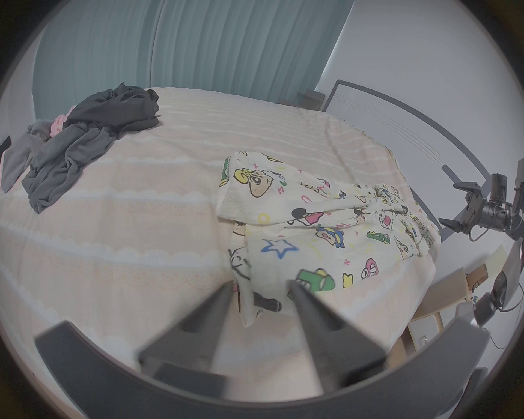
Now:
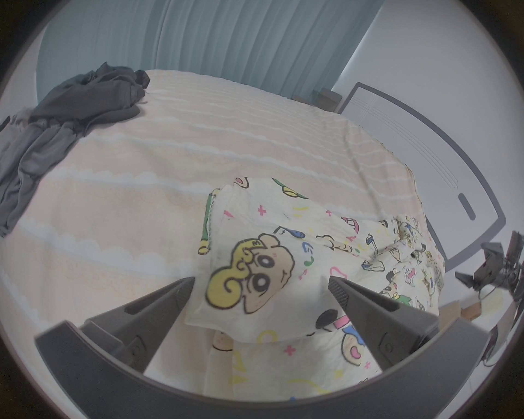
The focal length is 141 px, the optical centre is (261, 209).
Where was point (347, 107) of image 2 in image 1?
[330, 104]
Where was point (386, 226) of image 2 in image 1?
[358, 187]
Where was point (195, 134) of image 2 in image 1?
[206, 135]
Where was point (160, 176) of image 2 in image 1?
[190, 158]
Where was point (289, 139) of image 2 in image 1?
[275, 135]
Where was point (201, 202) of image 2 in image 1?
[219, 169]
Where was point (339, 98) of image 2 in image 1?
[323, 97]
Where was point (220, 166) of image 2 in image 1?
[228, 152]
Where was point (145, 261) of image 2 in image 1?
[190, 196]
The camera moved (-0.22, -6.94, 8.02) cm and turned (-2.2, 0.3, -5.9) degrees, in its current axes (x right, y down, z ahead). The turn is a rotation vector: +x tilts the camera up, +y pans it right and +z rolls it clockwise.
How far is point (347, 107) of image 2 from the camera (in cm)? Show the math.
Same point in image 1: (330, 104)
Lens distortion: too large to triangulate
Estimated depth ≈ 98.6 cm
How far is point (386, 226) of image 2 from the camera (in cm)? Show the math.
Same point in image 1: (358, 187)
Lens distortion: too large to triangulate
Estimated depth ≈ 21.3 cm
